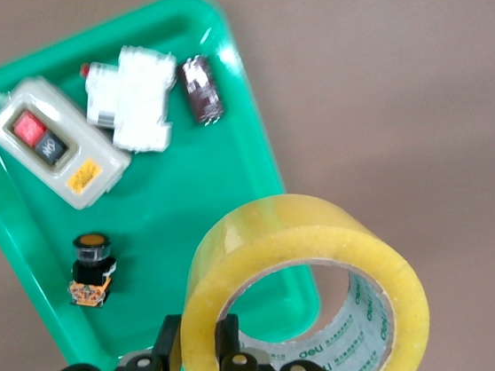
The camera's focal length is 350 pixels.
Were the tape swapped with the button seen at [29, 129], would the tape move toward the right side of the frame? Format: JSON -> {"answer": "no"}
Is `depth(the tape) - depth(the button seen at [29, 129])` positive or negative? Format: JSON -> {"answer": "negative"}
With a gradient filter shading the lower part of the frame, which of the button seen at [29, 129] or the tape receives heavier shading? Format: JSON -> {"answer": "the tape"}
Quick one: tapping the button seen at [29, 129] to move it farther from the tape. left or right side, as seen in the image? Format: JSON -> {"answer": "right"}
Suppose we store range-from-camera for the tape and the button seen at [29, 129]. Which gets the maximum of the two ranges, the button seen at [29, 129] or the tape? Format: JSON -> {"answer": "the button"}
